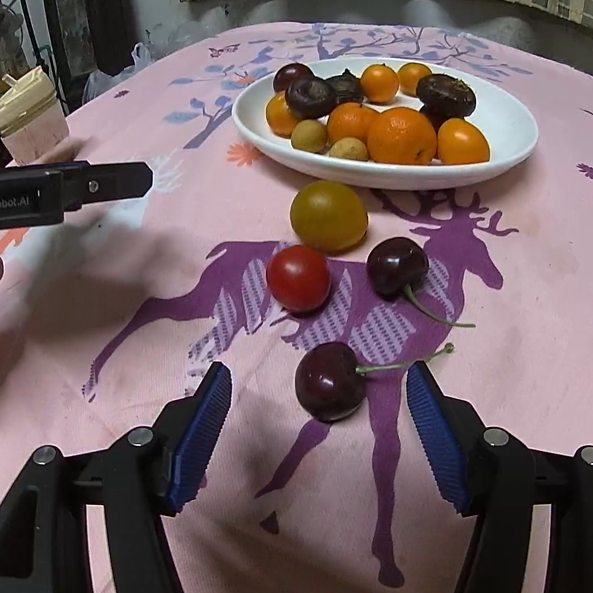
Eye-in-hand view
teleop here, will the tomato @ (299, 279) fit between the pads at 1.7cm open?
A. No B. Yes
A.

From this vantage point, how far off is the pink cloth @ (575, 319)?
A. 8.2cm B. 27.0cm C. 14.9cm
C.

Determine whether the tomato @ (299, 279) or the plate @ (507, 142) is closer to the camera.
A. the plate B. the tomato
B.

